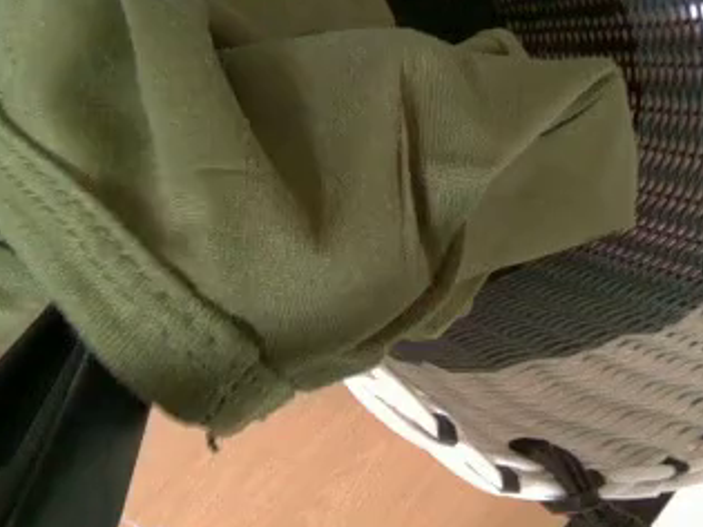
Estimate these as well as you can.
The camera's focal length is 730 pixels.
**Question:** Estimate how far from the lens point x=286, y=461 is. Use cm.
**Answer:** Roughly 69.9 centimetres.

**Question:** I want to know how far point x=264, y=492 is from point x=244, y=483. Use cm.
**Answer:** Looks like 2.3 centimetres.

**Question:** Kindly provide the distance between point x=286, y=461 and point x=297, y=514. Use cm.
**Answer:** That's roughly 5.9 centimetres.

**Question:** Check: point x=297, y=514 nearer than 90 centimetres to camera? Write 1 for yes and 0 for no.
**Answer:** 1

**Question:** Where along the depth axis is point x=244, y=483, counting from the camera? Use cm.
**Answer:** Roughly 68.8 centimetres.

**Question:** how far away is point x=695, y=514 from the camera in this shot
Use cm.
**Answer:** That's 76.2 centimetres.

